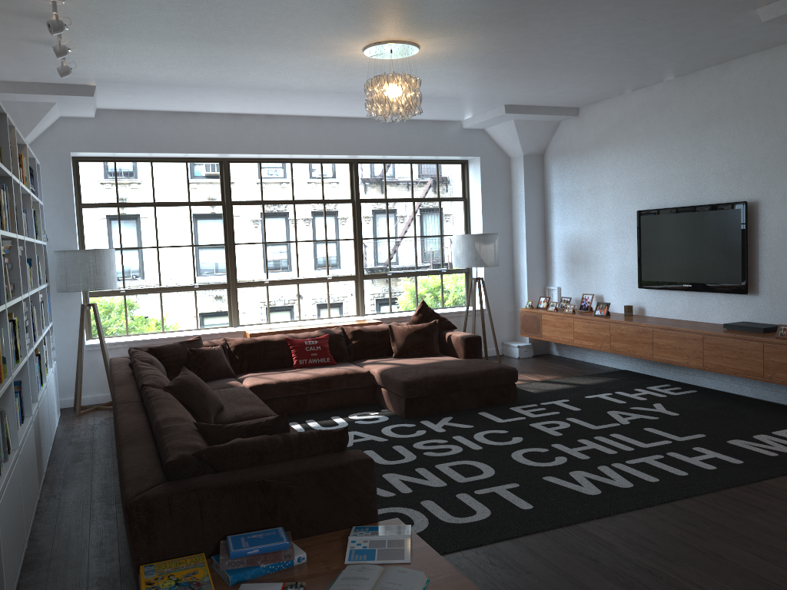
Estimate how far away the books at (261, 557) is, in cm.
267.6
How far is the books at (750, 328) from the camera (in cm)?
585.9
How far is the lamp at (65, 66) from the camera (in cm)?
487.4
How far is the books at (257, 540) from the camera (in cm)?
267.4
